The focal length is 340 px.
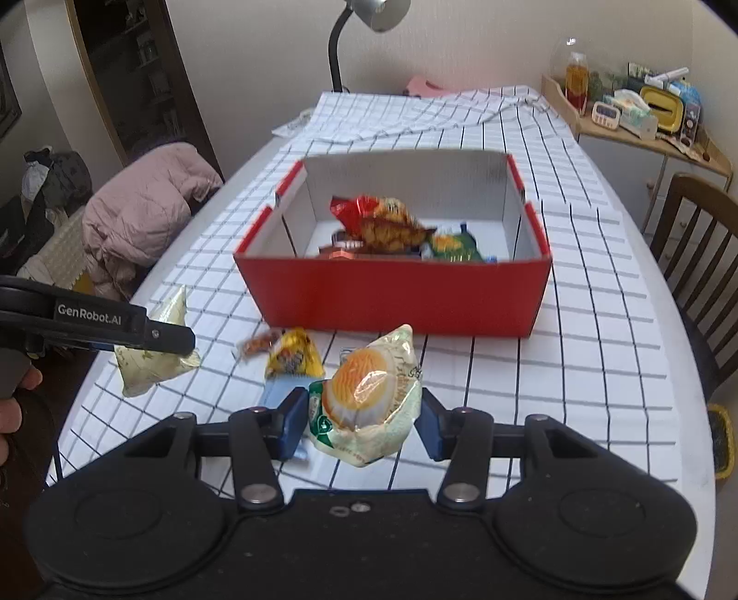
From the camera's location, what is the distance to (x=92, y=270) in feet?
3.05

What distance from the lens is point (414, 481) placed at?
0.25 m

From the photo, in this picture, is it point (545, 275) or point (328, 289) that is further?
point (328, 289)

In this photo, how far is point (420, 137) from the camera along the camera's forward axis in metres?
0.69

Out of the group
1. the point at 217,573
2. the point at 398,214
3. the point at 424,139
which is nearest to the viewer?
the point at 217,573

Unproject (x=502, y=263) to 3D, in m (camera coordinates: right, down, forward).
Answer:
(0.107, -0.039, 0.246)

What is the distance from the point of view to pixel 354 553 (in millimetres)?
43

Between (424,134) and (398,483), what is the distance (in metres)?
0.72

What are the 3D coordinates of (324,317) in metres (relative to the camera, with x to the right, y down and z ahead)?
(-0.039, 0.004, 0.348)

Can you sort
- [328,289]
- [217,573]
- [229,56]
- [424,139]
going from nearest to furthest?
[217,573] → [328,289] → [424,139] → [229,56]

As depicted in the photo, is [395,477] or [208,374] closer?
[395,477]

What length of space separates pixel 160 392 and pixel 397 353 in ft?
1.08

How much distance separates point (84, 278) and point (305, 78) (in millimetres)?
1538

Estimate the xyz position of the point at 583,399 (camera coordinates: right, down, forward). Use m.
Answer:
(0.208, 0.080, 0.268)

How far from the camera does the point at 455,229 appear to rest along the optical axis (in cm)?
44.7

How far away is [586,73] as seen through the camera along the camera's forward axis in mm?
593

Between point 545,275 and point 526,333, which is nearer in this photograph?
point 545,275

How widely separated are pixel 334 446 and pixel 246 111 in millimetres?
1343

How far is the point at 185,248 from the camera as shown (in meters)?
0.53

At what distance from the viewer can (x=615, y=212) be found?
1.388ft

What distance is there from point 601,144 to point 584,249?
503 mm

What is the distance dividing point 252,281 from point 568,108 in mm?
853

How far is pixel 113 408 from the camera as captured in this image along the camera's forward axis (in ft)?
1.09
